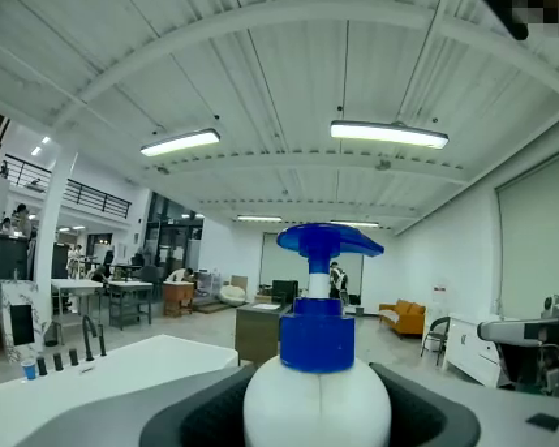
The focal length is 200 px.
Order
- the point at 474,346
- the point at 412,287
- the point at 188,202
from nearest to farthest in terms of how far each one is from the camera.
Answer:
the point at 474,346 → the point at 412,287 → the point at 188,202

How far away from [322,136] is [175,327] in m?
4.043

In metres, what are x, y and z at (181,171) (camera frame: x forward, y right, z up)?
(3.424, -1.706, 0.947)

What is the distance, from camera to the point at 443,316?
236.9cm

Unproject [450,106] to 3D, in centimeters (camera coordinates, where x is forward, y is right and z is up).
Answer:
(146.8, 160.9, 129.0)

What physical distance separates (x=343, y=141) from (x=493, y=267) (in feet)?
8.710

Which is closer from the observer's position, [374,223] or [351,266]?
[374,223]

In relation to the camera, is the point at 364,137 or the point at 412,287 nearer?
the point at 364,137

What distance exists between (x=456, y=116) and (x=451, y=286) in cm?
272.1

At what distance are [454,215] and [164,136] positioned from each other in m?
4.902

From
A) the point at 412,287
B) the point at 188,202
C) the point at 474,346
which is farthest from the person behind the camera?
the point at 188,202

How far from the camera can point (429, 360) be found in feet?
6.365

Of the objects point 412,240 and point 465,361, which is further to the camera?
point 412,240

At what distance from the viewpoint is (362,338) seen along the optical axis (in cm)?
324.9

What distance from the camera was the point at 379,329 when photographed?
3916mm

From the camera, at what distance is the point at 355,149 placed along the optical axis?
8.577 ft

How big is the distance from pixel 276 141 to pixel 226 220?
4.197 metres

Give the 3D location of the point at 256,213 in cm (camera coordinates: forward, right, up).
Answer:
(533.2, -62.0, 28.1)

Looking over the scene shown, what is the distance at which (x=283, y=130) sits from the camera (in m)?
2.527

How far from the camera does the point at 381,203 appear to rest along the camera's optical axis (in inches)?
165.09

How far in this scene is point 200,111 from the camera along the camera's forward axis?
2289 mm

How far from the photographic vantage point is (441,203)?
2.996 metres

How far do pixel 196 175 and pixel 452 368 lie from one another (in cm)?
545.4
